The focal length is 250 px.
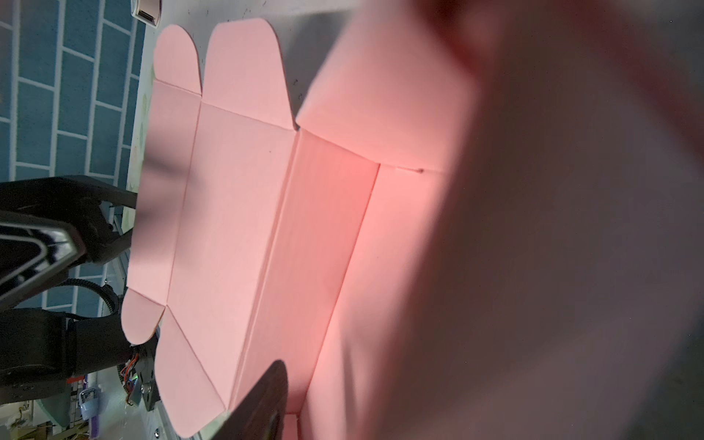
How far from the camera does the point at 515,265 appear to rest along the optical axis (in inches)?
3.28

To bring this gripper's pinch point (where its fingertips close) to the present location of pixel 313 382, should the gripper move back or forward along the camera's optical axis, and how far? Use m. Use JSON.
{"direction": "forward", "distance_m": 0.044}

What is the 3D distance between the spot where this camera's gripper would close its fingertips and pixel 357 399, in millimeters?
36

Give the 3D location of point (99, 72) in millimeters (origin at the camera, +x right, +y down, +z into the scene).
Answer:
(-458, -263, 441)

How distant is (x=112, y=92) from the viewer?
18.13 inches

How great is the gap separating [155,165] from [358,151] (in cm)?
17.8

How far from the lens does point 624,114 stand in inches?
2.71

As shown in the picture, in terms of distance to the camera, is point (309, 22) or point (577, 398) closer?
point (577, 398)

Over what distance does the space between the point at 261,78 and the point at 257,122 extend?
19 millimetres

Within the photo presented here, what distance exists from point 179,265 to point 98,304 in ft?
2.08

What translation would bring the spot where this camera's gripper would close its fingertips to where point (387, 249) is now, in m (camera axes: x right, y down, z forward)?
(0.015, -0.042, 0.019)

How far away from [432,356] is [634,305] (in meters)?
0.06

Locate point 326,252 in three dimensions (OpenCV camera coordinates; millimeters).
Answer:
(-15, 10, 122)

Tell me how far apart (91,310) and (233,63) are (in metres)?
0.75

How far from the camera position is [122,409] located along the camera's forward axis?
425mm

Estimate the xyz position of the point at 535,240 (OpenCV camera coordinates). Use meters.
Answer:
(0.057, 0.003, 0.080)

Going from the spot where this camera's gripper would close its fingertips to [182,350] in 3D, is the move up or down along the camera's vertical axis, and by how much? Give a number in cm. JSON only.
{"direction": "down", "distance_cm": 2.5}

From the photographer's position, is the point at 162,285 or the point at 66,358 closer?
the point at 162,285

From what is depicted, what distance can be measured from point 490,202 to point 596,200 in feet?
0.09

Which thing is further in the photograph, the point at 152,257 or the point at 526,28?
the point at 152,257

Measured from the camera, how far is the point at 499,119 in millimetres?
87

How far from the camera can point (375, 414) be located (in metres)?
0.11

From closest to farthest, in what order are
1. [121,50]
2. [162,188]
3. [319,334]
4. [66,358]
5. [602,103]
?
[602,103] → [319,334] → [162,188] → [66,358] → [121,50]

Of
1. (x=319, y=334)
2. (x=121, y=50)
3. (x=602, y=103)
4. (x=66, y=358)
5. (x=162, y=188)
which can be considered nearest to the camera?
(x=602, y=103)

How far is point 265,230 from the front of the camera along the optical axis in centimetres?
11.3

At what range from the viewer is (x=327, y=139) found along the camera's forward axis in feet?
0.34

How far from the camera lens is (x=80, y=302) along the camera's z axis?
556 mm
